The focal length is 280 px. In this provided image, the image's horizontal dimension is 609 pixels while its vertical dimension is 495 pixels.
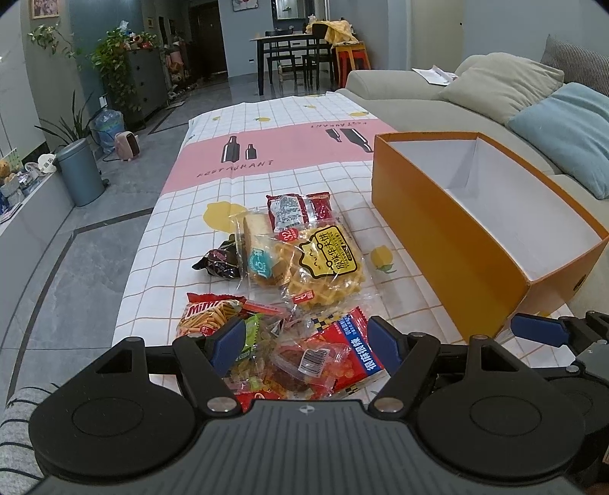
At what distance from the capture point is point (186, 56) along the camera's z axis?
152.55 inches

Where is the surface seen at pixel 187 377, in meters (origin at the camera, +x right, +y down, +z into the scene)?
(-0.034, 0.035, 0.070)

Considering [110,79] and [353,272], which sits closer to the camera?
[353,272]

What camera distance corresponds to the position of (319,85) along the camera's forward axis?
309.1cm

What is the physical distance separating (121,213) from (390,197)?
55.51 inches

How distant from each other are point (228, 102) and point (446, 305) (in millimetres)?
3204

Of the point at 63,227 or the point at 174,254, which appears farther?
the point at 63,227

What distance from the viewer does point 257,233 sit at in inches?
13.78

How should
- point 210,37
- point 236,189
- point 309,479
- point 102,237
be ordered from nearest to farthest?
point 309,479
point 236,189
point 102,237
point 210,37

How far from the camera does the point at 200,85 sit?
3998mm

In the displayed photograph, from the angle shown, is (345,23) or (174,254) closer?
(174,254)

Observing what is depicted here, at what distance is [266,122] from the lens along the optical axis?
2.585 ft

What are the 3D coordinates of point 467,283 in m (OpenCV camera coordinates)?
(0.153, 0.027, 0.240)

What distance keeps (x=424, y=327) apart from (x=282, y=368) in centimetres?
15.9

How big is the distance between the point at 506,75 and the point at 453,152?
0.82m

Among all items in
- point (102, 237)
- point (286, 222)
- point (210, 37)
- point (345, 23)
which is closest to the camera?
point (286, 222)

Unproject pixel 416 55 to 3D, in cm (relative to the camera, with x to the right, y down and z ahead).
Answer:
(103.5, -189.6, 205.6)

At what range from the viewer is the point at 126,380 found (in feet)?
0.20

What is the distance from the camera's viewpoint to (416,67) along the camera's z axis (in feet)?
7.02

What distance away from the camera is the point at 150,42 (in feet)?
8.01

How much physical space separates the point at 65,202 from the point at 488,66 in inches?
93.72

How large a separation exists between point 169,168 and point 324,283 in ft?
5.50

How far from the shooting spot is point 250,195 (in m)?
0.48
